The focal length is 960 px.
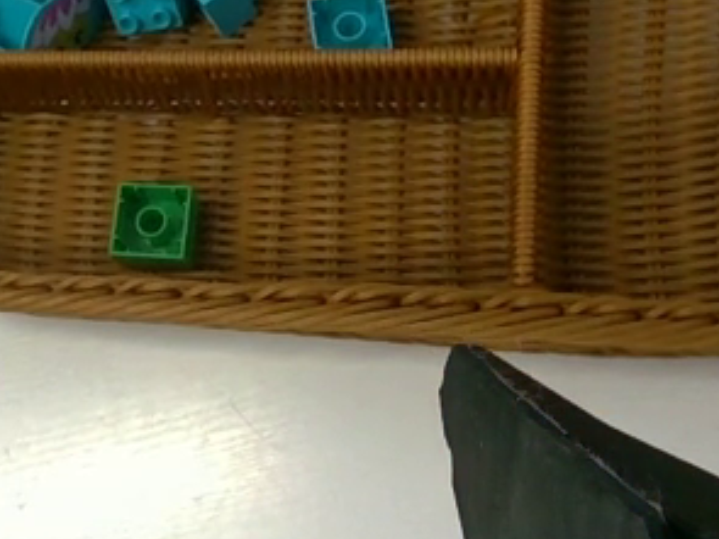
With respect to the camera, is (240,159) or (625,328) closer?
(625,328)

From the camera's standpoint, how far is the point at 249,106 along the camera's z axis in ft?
1.342

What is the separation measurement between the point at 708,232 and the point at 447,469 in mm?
132

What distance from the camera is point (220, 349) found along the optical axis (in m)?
0.401

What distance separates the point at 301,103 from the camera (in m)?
0.403

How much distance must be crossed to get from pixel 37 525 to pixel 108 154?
16.5 cm

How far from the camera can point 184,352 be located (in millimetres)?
403

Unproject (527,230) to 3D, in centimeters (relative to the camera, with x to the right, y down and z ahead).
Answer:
(5.6, -1.3, 33.5)

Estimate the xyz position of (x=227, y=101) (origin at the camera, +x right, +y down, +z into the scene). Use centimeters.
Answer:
(-5.6, -7.2, 40.4)

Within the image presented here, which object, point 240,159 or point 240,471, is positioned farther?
point 240,159

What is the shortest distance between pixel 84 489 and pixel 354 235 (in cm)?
15.6

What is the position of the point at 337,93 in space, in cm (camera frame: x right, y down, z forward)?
(-1.0, -7.2, 39.3)

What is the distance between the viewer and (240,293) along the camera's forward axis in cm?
34.6

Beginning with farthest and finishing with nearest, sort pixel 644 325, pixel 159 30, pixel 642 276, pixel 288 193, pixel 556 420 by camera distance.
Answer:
pixel 159 30 → pixel 288 193 → pixel 642 276 → pixel 644 325 → pixel 556 420

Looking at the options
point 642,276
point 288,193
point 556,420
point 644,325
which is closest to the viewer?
point 556,420

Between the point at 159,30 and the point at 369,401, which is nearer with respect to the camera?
the point at 369,401

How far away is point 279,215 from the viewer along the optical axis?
0.407 metres

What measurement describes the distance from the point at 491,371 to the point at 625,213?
27.1 cm

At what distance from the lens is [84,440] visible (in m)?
0.400

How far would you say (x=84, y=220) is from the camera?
1.363 ft

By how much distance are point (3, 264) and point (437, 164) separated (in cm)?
19.6

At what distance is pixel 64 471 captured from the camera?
397mm

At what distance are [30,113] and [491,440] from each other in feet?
1.184
